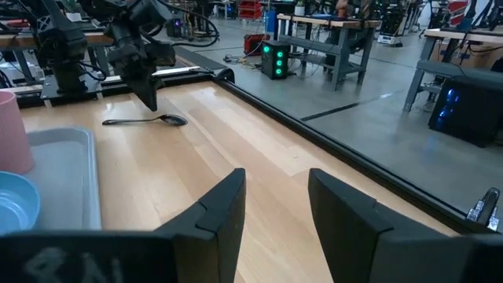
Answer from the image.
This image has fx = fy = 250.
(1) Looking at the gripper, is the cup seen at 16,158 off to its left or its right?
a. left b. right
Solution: a
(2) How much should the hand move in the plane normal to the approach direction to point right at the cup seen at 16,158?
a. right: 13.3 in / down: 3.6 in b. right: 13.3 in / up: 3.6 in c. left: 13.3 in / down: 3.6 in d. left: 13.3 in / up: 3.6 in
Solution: c
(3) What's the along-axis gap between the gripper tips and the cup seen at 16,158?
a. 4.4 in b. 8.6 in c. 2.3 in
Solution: b
